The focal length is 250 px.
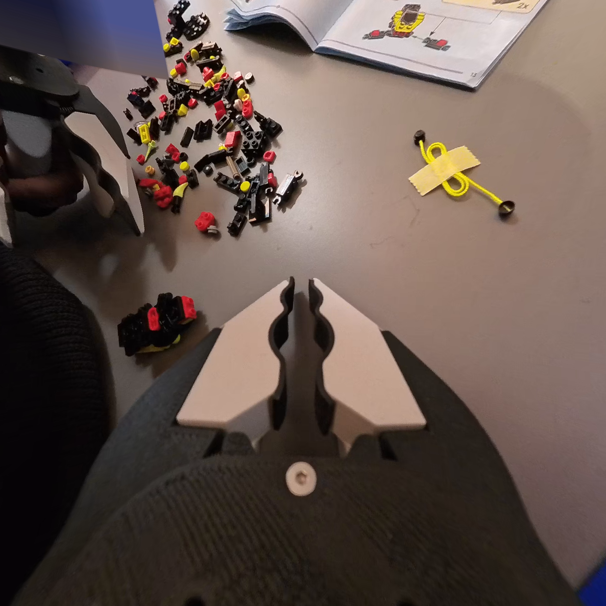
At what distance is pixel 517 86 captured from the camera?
0.479ft

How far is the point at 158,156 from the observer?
243mm

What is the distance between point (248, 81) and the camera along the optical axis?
0.224 meters

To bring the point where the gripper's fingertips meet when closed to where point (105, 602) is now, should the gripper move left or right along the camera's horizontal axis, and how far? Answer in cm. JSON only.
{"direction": "left", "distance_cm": 2.8}

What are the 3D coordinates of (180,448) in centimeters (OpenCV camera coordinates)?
(-2.8, 3.3, 5.8)

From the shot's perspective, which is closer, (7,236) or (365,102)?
(7,236)

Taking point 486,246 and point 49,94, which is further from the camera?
point 49,94

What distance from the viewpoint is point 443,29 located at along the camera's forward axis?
0.170 meters

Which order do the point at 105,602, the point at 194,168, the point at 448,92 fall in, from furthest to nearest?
the point at 194,168 → the point at 448,92 → the point at 105,602

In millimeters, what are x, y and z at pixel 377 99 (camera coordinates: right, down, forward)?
(52, -141, 176)

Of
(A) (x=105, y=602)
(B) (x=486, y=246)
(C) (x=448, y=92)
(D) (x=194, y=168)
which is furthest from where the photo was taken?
(D) (x=194, y=168)

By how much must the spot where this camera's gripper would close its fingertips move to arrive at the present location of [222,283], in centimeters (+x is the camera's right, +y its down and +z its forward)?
(-5.6, 0.1, 2.6)

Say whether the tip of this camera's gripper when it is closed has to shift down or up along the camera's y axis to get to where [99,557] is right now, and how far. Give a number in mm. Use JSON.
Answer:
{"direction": "down", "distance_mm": 55}

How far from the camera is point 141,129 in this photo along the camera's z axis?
24.7 cm

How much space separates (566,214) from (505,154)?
0.148 ft

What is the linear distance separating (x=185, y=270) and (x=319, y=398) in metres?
0.161

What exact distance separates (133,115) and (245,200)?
212 millimetres

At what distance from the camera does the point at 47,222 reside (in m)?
0.278

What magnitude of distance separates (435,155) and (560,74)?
0.074 metres

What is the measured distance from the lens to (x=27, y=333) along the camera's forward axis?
17.9 cm

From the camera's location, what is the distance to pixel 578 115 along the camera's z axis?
0.432 ft

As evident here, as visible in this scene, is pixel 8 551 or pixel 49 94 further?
pixel 49 94

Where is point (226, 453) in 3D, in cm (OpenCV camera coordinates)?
(-1.7, 3.4, 5.7)

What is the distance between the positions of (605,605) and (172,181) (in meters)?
0.325

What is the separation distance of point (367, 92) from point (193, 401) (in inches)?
8.71

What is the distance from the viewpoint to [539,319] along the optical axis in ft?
0.377

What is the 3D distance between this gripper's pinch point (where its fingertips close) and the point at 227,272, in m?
0.061
